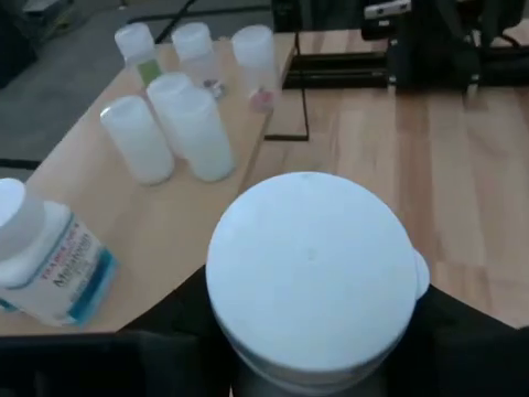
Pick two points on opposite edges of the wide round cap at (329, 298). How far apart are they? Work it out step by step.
Physical size ≈ 4.2 cm
Endpoints: (233, 202), (386, 355)
Size in pixels = √((386 - 233)² + (355 - 202)²) = 216 px
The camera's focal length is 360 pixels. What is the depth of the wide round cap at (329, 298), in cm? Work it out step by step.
Distance = focal length · physical size / size in pixels = 360 · 4.2 / 216 = 7.0 cm
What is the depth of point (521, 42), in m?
0.535
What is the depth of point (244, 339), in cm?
6.3
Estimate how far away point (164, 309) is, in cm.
6.8
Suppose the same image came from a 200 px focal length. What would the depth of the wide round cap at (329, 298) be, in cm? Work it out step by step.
Distance = focal length · physical size / size in pixels = 200 · 4.2 / 216 = 3.9 cm
